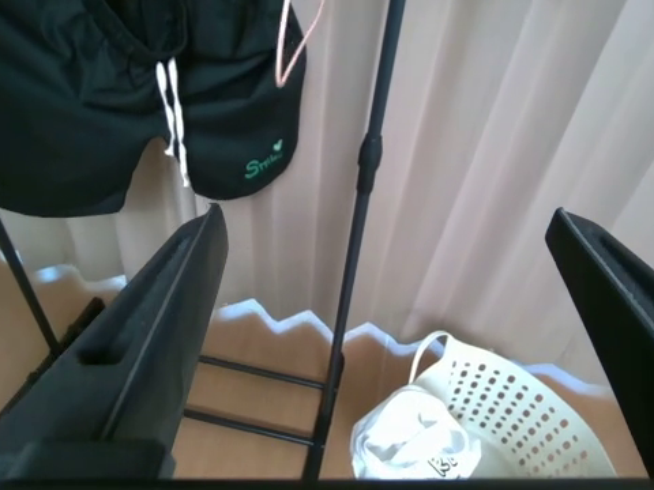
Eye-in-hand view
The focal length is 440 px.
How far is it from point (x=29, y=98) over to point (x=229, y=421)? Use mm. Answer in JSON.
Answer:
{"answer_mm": 895}
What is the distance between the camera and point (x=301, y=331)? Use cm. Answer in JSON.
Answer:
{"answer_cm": 143.2}
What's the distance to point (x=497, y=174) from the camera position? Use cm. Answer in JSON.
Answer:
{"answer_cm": 92.9}
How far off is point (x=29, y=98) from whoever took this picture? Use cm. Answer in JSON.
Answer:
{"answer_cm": 56.6}
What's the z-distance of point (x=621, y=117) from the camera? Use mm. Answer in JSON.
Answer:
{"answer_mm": 781}
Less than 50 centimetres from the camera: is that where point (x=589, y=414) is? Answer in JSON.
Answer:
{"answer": false}
